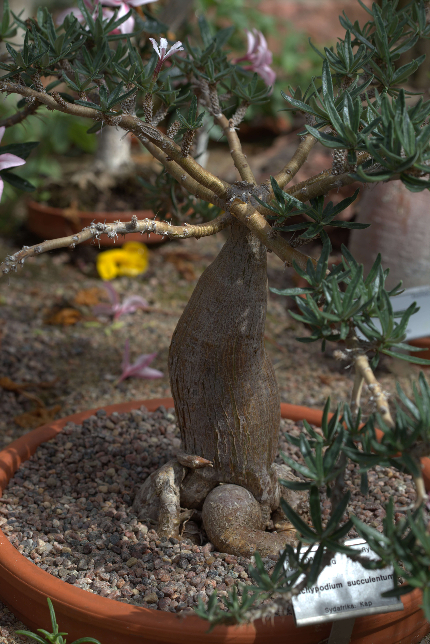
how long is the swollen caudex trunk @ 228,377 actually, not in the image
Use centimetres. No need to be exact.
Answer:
~27 cm
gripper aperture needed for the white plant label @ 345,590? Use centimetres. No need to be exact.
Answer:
~8 cm
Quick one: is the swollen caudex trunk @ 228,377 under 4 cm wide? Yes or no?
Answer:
no
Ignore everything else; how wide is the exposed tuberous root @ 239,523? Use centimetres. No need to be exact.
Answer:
~5 cm
